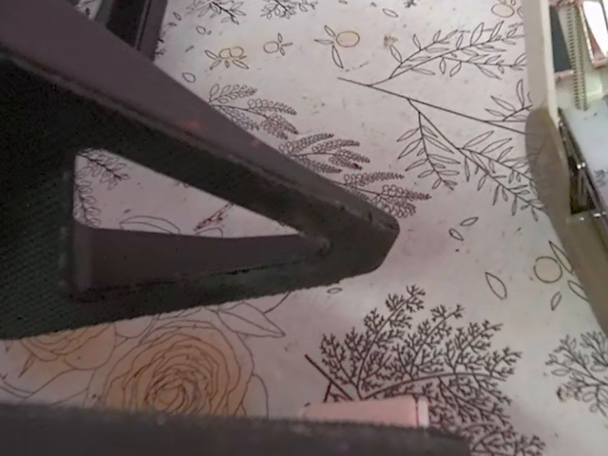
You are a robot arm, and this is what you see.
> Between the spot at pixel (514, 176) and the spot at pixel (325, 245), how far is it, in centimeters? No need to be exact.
8
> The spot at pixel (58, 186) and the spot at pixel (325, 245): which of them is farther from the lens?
spot at pixel (325, 245)
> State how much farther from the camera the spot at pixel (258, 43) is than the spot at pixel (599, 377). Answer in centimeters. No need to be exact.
9
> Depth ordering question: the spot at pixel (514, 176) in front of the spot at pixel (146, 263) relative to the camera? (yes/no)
No.
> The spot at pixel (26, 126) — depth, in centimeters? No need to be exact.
10
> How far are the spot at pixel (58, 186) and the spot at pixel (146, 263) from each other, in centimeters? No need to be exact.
3
